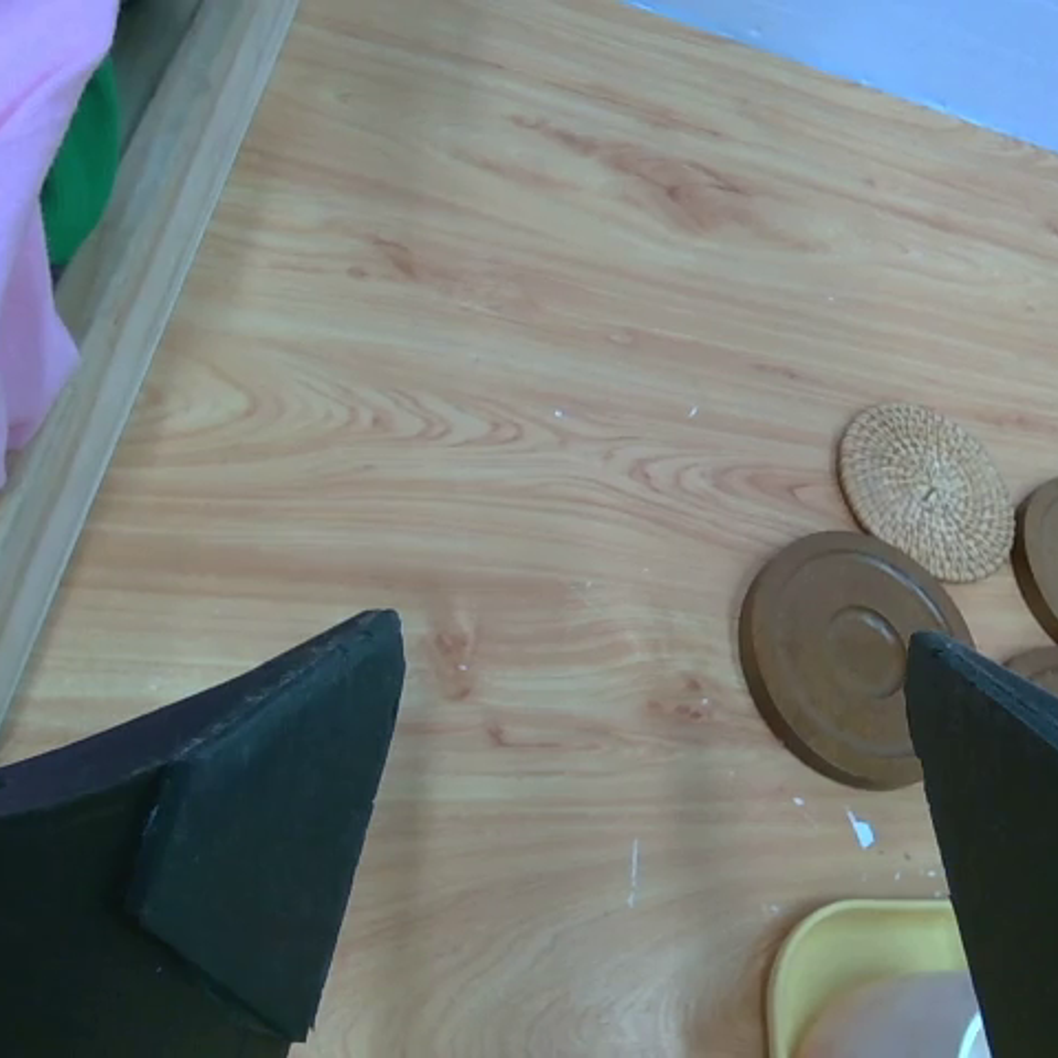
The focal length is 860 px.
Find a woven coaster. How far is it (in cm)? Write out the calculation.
Pixel: (922, 486)
Endpoints: (844, 432), (1011, 543)
Size in pixels = √((1011 − 844)² + (543 − 432)²) = 201 px
True size ≈ 9.9 cm
Distance = focal length × true size ÷ size in pixels = 860 × 9.9 ÷ 201 = 42.4 cm
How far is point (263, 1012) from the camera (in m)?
0.10
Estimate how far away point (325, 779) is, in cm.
11.7
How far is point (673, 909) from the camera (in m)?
0.29
